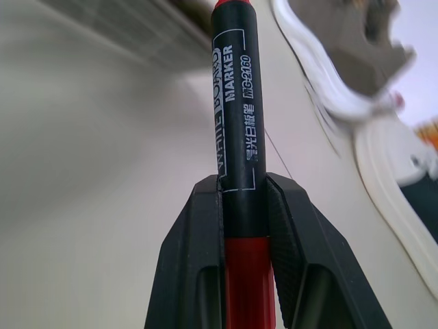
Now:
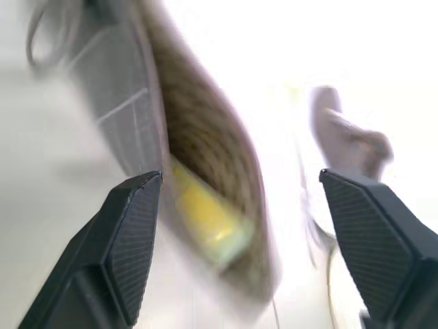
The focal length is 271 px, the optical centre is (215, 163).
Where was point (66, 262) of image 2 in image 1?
on the gripper
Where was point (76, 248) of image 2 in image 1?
on the gripper
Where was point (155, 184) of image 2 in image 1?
on the gripper
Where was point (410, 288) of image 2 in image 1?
on the gripper
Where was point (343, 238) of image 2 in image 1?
on the gripper
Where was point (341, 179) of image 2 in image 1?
on the gripper
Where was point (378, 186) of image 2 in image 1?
on the gripper
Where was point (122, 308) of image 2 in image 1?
on the gripper
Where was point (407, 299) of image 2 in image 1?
on the gripper
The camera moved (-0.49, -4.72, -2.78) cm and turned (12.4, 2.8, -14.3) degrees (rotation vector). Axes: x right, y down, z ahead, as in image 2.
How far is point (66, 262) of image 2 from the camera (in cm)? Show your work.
Same point in image 1: it moves with the camera, so can't triangulate
Depth ≈ 5.7 cm
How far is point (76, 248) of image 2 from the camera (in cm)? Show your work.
Same point in image 1: it moves with the camera, so can't triangulate
Depth ≈ 6.0 cm
